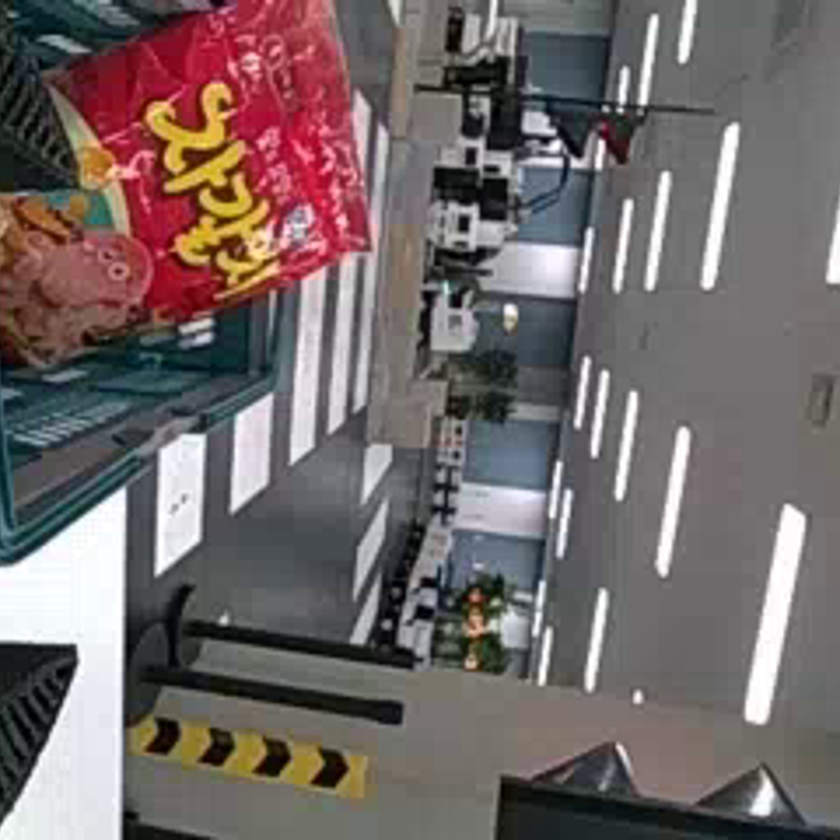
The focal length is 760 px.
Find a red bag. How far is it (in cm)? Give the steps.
Location: (218, 211)
Edges: (124, 48), (207, 308)
Size in pixels = √((207 − 124)² + (308 − 48)²) = 273 px
Physical size ≈ 14.1 cm
Distance from the camera = focal length × physical size ÷ size in pixels = 760 × 14.1 ÷ 273 = 39.3 cm
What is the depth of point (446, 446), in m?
13.938
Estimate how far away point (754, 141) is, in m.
5.357
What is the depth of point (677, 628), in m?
5.784
